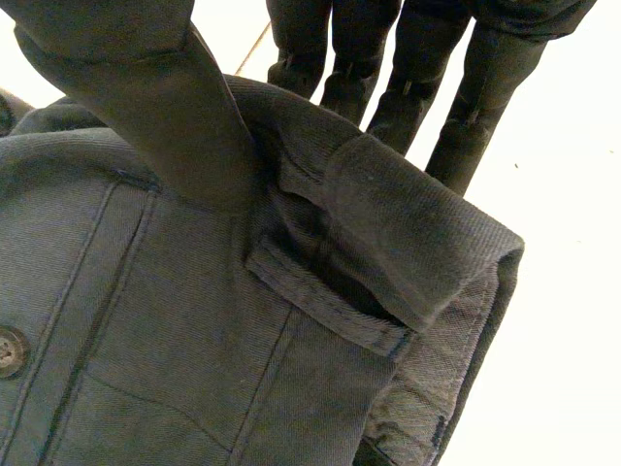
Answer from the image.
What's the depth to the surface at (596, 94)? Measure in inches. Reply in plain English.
In camera coordinates, the surface at (596, 94) has a depth of 22.5 inches.

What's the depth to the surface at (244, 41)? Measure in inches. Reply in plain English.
In camera coordinates, the surface at (244, 41) has a depth of 35.3 inches.

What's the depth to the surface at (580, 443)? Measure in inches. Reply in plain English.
In camera coordinates, the surface at (580, 443) has a depth of 21.3 inches.

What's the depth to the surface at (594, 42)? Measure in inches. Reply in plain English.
In camera coordinates, the surface at (594, 42) has a depth of 22.8 inches.

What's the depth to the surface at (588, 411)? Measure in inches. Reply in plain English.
In camera coordinates, the surface at (588, 411) has a depth of 21.3 inches.

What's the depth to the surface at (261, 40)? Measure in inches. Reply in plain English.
In camera coordinates, the surface at (261, 40) has a depth of 36.0 inches.

